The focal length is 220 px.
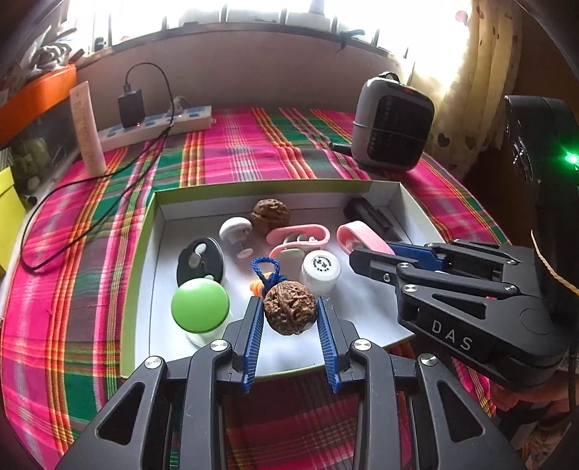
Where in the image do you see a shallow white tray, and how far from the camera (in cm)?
[417, 212], 19.2 cm

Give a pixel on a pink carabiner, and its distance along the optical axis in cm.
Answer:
(298, 235), 17.2 cm

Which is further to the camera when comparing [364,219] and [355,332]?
[364,219]

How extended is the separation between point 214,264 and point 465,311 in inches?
5.47

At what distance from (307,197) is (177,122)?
27.6 centimetres

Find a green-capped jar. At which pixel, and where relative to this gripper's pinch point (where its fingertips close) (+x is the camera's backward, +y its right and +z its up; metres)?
(200,306), offset (0.022, -0.047, 0.003)

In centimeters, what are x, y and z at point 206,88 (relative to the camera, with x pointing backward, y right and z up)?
(-39.3, -19.0, 36.1)

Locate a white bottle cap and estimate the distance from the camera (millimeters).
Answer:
(320, 269), 149 millimeters

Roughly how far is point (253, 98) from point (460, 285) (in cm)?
54.9

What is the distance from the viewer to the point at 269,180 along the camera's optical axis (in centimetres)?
18.1

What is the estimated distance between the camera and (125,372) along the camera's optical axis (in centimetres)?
7.4

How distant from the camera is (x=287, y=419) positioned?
0.102 m

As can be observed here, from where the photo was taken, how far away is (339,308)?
15.2 centimetres

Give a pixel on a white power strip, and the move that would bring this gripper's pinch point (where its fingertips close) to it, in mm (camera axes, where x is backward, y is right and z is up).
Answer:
[155, 128], offset (-159, -226, 234)

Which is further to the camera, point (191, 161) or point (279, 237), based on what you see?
point (191, 161)

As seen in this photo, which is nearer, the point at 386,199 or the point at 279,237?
the point at 279,237

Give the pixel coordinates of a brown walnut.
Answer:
[289, 307]

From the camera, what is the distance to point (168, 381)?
0.060m

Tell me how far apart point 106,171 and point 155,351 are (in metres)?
0.287

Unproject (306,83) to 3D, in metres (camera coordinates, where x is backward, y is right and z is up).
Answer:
(-0.453, 0.044, 0.410)

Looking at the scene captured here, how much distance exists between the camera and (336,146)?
0.312m

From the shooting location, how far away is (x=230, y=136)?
0.312 meters

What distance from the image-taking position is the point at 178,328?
0.127m
